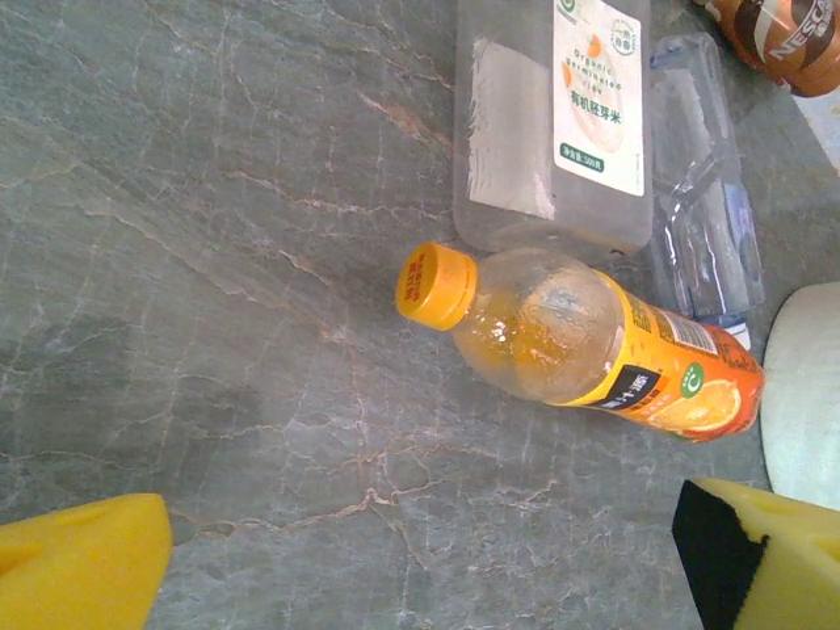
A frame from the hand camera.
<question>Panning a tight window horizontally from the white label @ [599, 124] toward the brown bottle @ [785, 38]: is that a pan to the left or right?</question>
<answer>right</answer>
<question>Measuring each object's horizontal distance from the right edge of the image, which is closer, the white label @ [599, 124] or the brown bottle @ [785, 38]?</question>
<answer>the brown bottle</answer>
